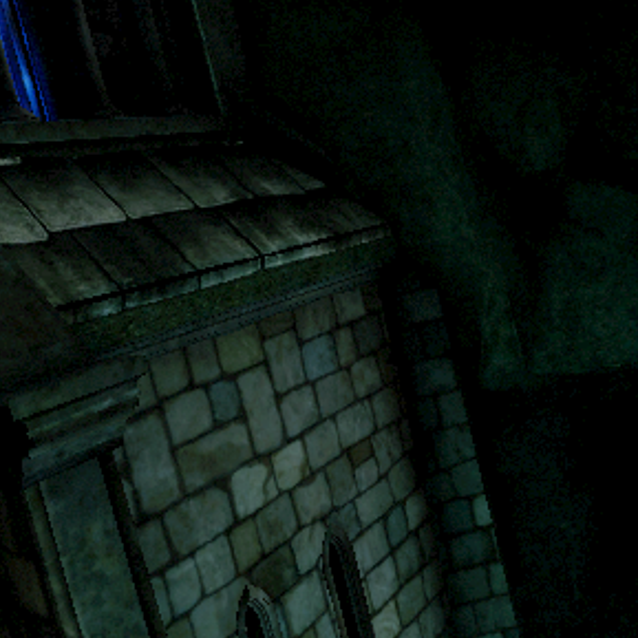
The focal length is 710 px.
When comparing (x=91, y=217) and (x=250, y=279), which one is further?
(x=250, y=279)

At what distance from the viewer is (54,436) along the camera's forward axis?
2.97 m

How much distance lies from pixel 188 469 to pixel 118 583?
3.87 feet

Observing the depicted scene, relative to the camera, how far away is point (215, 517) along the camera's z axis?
15.4 feet

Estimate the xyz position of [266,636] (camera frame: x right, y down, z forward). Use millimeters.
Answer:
(-390, 2259, 4973)

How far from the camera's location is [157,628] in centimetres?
357

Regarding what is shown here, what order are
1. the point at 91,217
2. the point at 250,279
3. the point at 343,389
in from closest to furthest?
the point at 91,217, the point at 250,279, the point at 343,389

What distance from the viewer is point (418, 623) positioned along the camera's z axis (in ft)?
20.8

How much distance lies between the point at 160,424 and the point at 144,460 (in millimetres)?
247

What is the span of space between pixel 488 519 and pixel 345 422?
6.21ft

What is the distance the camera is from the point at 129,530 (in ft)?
11.5

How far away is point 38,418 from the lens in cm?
292

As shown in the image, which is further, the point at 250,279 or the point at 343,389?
the point at 343,389

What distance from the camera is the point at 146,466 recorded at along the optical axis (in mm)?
4323

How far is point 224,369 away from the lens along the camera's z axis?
4919 mm

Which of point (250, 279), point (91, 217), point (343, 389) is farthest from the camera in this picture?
point (343, 389)

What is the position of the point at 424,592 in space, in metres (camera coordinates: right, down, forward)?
(0.93, 2.49, 6.48)

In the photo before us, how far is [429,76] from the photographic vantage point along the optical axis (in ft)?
19.5

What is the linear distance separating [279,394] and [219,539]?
116 centimetres

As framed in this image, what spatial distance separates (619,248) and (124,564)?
4.96m

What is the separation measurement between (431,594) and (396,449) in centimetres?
140

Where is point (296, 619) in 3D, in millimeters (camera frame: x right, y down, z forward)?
(-179, 2211, 5172)
